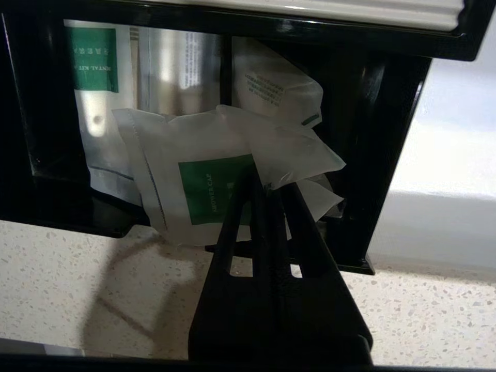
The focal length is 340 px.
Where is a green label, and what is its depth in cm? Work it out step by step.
Position in the image: (92, 40)
Edge pixels: (91, 28), (94, 90)
Span in pixels = √((94 − 91)² + (90 − 28)²) = 62 px
True span ≈ 2.8 cm
Distance from the camera = focal length × true span ÷ span in pixels = 340 × 2.8 ÷ 62 = 15.4 cm
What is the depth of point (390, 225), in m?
0.222
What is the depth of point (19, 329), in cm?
30.4
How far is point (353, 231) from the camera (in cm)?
17.6
